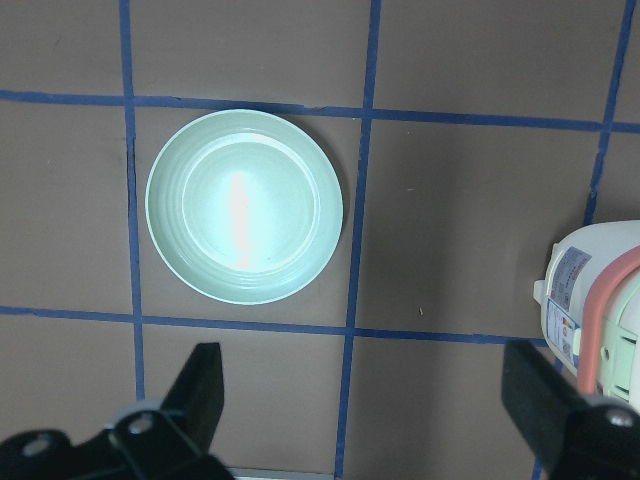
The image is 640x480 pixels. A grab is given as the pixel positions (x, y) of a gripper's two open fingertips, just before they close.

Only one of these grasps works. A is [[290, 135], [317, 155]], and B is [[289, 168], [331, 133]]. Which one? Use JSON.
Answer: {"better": "B", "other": "too_narrow"}

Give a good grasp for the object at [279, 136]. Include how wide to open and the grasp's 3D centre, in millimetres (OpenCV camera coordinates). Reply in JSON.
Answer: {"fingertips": [[267, 152], [290, 105]], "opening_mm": 53, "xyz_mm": [-46, -112, 473]}

